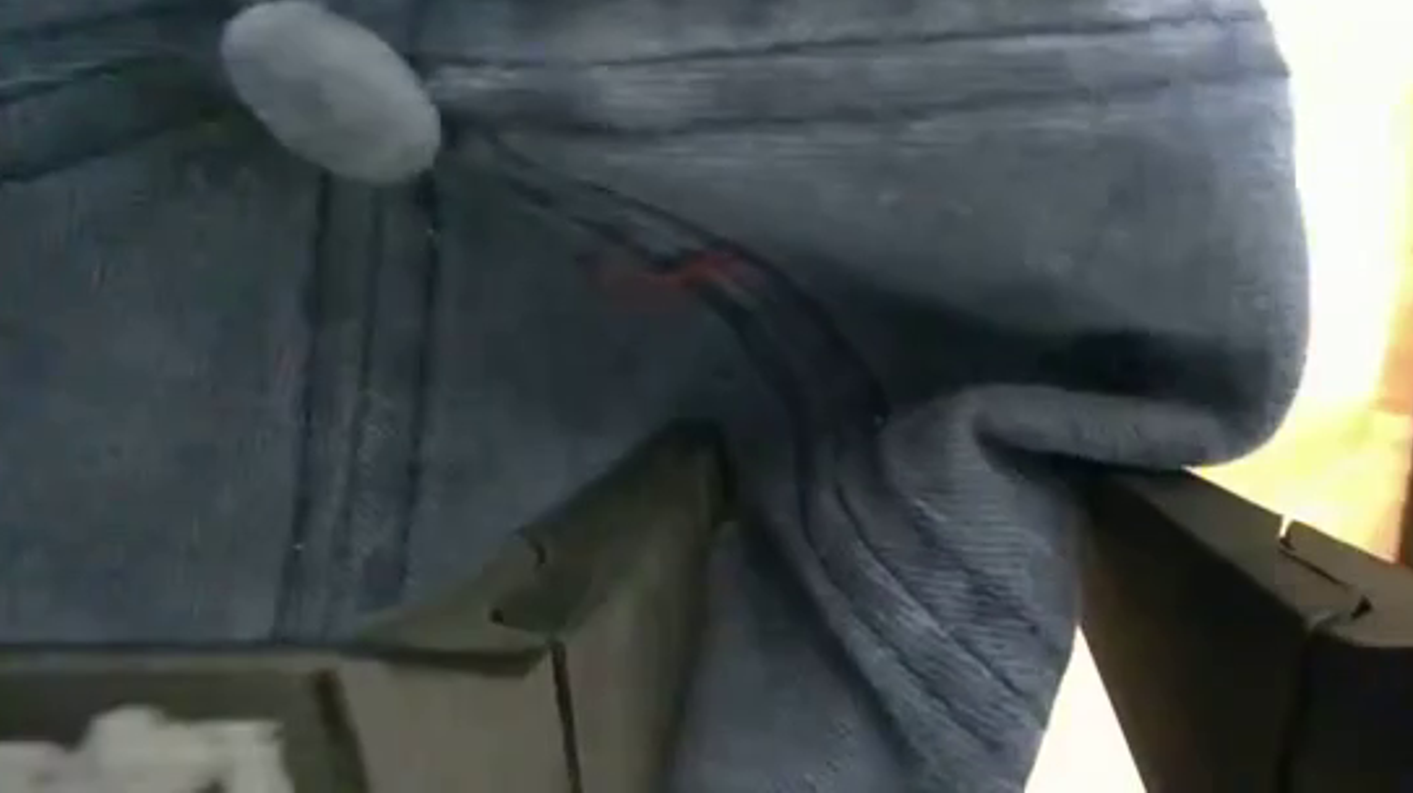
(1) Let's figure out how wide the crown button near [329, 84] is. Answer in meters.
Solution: 0.015 meters
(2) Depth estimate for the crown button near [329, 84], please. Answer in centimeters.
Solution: 8.7 centimeters
